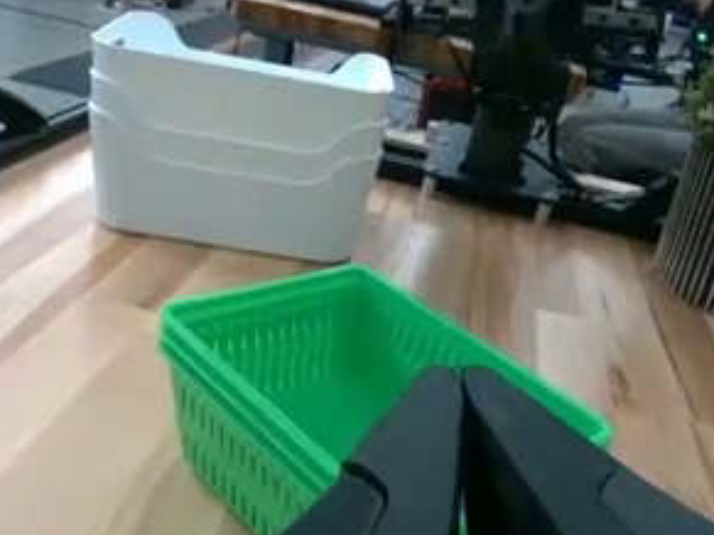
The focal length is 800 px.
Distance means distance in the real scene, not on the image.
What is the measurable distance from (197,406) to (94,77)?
0.277m

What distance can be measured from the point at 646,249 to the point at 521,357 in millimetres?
288

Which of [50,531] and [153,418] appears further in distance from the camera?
[153,418]

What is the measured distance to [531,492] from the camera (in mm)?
70

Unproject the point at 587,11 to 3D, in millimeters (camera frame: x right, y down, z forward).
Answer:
(169, -187, 571)

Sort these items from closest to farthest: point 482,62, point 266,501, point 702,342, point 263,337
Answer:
point 266,501
point 263,337
point 702,342
point 482,62

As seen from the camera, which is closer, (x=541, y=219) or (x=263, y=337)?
(x=263, y=337)

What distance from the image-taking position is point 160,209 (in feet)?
1.769

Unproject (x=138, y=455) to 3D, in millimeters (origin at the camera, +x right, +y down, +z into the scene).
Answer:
(-98, 84, 361)

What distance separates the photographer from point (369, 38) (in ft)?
5.538

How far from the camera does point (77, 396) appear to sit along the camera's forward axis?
0.392 metres

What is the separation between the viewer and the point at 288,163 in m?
0.524

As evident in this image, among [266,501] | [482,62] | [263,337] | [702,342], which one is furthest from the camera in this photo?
[482,62]

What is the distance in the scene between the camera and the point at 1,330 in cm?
43.1

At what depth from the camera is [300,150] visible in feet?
1.709

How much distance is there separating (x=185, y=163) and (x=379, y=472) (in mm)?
471

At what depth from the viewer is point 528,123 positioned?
2.397 feet

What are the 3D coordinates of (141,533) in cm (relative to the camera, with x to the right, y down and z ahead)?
(-8.6, 10.6, 32.0)

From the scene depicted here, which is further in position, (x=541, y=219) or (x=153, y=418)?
(x=541, y=219)

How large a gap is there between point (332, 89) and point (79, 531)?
30.1cm

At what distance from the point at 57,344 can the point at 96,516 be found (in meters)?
0.131

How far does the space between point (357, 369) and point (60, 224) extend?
10.53 inches

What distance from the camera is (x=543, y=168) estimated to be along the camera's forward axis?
77.2 centimetres
